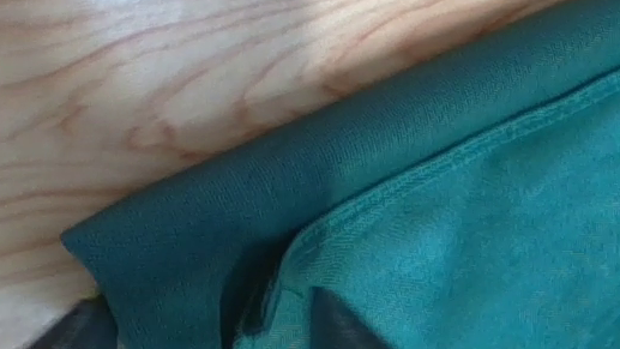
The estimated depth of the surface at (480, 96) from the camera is 6.4 inches.
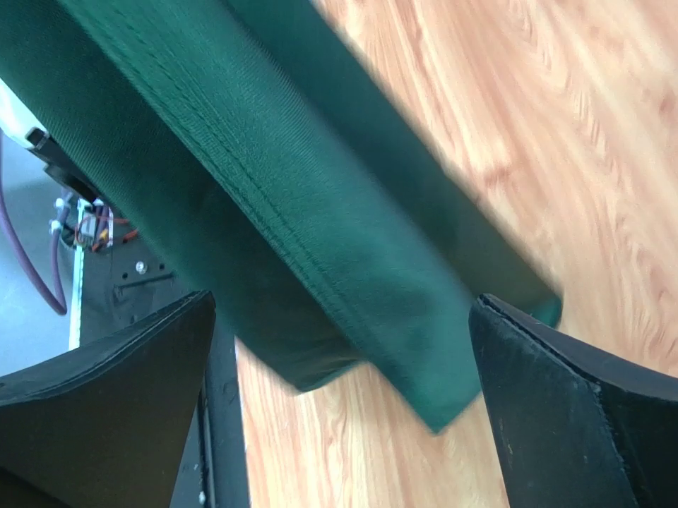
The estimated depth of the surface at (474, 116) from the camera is 18.8 inches.
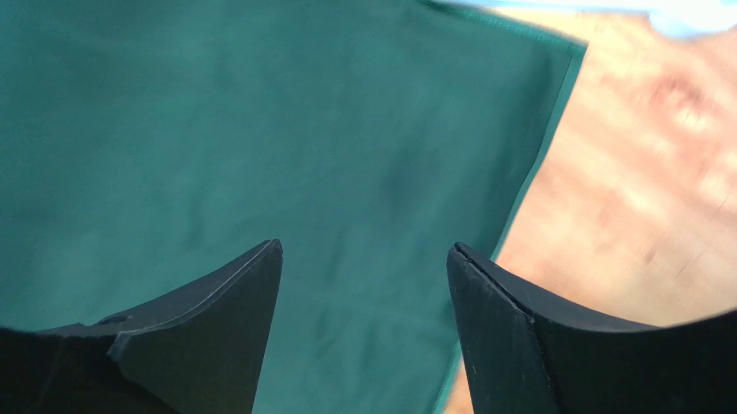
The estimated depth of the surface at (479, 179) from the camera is 11.2 inches.
